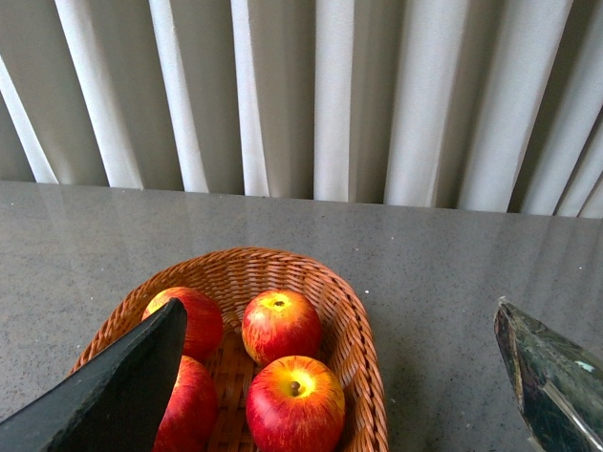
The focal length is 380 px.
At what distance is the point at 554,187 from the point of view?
2.020 feet

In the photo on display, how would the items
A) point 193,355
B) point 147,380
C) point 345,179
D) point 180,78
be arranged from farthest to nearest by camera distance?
point 345,179, point 180,78, point 193,355, point 147,380

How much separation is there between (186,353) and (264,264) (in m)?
0.137

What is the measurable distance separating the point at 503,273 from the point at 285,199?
36.9 centimetres

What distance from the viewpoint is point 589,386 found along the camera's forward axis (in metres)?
0.068

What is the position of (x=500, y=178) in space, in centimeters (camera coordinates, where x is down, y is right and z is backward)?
(-7.7, 32.1, -61.3)

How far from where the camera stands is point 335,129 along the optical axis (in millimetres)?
603

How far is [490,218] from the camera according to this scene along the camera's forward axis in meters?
0.634

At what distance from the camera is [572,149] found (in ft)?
1.883

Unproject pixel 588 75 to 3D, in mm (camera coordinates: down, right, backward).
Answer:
(-207, 394, -522)

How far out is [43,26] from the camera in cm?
60.8

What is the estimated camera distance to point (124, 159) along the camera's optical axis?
2.258 ft

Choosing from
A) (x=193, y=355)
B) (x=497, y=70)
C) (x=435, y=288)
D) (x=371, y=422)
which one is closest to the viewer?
(x=371, y=422)

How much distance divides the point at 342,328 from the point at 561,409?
281 millimetres

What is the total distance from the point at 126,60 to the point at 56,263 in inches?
13.28

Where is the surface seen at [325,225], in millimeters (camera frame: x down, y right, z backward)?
(-1, 39, -616)

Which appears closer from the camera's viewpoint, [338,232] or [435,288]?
[435,288]

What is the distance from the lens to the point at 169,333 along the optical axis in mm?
88

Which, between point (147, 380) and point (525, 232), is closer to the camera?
point (147, 380)

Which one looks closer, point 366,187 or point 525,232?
point 525,232

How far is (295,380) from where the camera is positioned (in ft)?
0.879

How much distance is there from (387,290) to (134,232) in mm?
398

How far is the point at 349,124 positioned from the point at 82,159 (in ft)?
1.711
